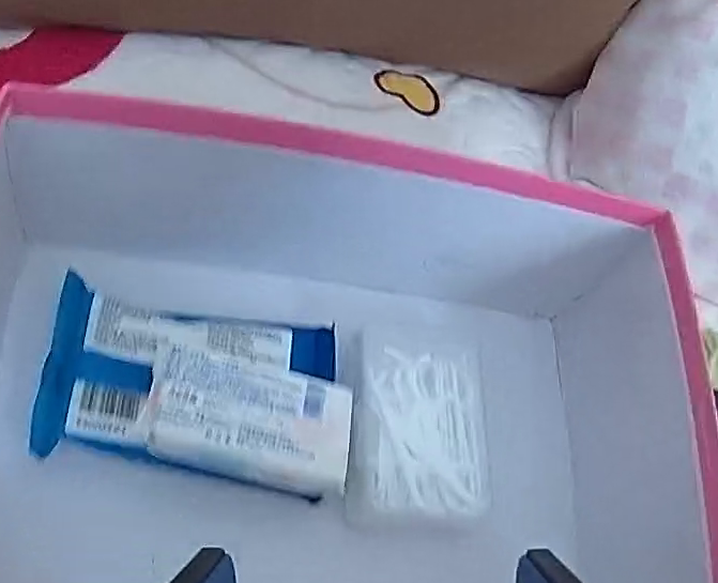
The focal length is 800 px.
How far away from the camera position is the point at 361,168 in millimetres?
312

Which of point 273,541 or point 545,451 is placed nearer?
point 273,541

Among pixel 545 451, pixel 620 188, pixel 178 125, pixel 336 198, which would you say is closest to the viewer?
pixel 178 125

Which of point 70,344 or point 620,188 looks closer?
point 70,344

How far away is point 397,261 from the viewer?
370 millimetres

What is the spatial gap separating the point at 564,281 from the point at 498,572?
14.2cm

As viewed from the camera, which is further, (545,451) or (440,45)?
(440,45)

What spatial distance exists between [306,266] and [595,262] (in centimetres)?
13.5

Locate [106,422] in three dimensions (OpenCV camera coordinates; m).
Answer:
(-0.099, 0.050, 0.301)

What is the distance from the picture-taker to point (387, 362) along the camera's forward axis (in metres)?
0.343

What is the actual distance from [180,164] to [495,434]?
7.51 inches

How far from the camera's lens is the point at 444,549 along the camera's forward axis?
33.5cm

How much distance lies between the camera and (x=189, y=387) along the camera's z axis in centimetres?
29.9

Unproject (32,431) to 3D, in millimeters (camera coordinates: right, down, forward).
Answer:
(-128, 53, 292)

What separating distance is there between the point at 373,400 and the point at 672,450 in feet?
0.413

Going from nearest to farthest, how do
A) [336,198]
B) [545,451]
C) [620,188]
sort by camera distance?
[336,198] < [545,451] < [620,188]

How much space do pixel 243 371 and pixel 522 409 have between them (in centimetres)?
14.7

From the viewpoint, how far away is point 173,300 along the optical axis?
36.0 centimetres

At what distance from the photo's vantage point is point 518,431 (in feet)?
1.234

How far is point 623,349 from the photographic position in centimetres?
35.0

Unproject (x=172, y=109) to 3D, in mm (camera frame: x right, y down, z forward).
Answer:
(-68, -68, 286)

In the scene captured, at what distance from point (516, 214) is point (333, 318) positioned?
100 mm

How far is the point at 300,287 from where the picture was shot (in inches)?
15.00
